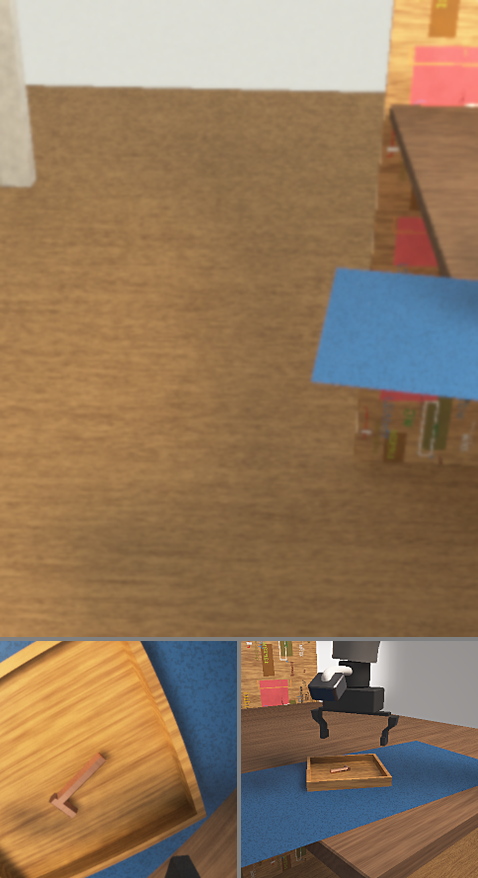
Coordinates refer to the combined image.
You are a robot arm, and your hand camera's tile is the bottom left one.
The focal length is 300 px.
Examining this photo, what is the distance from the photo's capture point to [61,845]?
182mm

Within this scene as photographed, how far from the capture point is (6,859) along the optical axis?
0.177 meters

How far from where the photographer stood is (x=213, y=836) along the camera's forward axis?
21.7cm

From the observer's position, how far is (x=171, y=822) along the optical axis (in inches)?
7.26

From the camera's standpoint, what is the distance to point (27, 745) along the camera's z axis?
15.1 cm

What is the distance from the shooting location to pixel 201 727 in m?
0.177

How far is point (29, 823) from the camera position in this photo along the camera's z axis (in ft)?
0.558

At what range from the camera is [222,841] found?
22.2cm
